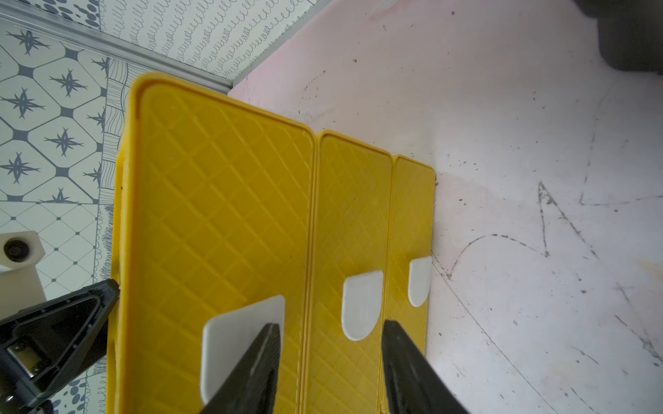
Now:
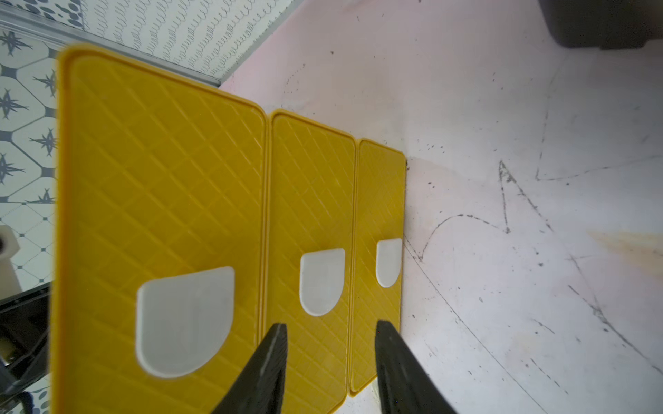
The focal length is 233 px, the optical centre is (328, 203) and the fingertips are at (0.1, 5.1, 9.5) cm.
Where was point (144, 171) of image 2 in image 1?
[205, 201]
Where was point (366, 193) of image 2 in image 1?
[401, 211]
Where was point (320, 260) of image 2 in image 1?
[360, 283]
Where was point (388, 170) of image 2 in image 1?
[420, 187]
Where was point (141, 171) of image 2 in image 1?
[203, 201]
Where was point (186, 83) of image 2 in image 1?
[245, 108]
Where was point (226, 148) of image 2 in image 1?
[278, 173]
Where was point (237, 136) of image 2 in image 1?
[289, 160]
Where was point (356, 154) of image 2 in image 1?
[392, 171]
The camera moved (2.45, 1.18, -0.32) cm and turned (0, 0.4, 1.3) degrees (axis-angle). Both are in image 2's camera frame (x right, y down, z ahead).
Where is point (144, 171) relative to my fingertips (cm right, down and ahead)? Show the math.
In image 1: (205, 201)
Lens distortion: small
Without the rotation = (205, 201) rotated by (0, -0.4, -1.3) degrees = (203, 204)
Disparity in x = 203 − 144 = 59 px
Pixels from centre = 203 − 328 = -125 px
Depth = (focal length × move right − pixels from centre × move ahead) / disparity = (233 × 2.45 − (-125) × (-0.32)) / 59 = (570.85 − 40) / 59 = 530.85 / 59 = 9.0 cm
Right of the camera = (x − centre x) × depth / focal length = (144 − 328) × 9.0 / 233 = -7.1 cm
Down from the camera = (y − centre y) × depth / focal length = (171 − 203) × 9.0 / 233 = -1.2 cm
Offset = (right, down, depth) − fingertips = (-7.1, -1.2, 9.0) − (0.1, 5.1, 9.5) = (-7.2, -6.3, -0.5) cm
Between the fingers? no
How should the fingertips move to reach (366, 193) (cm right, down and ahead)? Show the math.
In image 1: (401, 211)
Lens distortion: small
Without the rotation = (401, 211) rotated by (0, -0.4, -1.3) degrees = (399, 209)
Disparity in x = 399 − 366 = 33 px
Pixels from centre = 399 − 328 = 71 px
Depth = (focal length × move right − pixels from centre × move ahead) / disparity = (233 × 2.45 − 71 × (-0.32)) / 33 = (570.85 − (-22.72)) / 33 = 593.57 / 33 = 18.0 cm
Right of the camera = (x − centre x) × depth / focal length = (366 − 328) × 18.0 / 233 = 2.9 cm
Down from the camera = (y − centre y) × depth / focal length = (193 − 203) × 18.0 / 233 = -0.8 cm
Offset = (right, down, depth) − fingertips = (2.9, -0.8, 18.0) − (0.1, 5.1, 9.5) = (2.8, -5.9, 8.5) cm
Between the fingers? no
